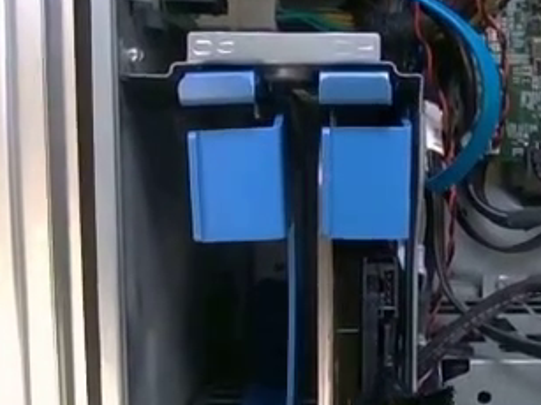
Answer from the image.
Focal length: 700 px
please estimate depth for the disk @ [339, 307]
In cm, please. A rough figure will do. 17 centimeters, roughly.
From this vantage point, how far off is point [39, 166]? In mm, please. Close to 329 millimeters.
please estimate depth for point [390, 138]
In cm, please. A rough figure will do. 16 centimeters from the camera.
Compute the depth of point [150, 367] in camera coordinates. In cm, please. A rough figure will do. The depth is 20 centimeters.
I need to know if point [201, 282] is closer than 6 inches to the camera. No.
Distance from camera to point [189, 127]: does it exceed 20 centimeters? No.
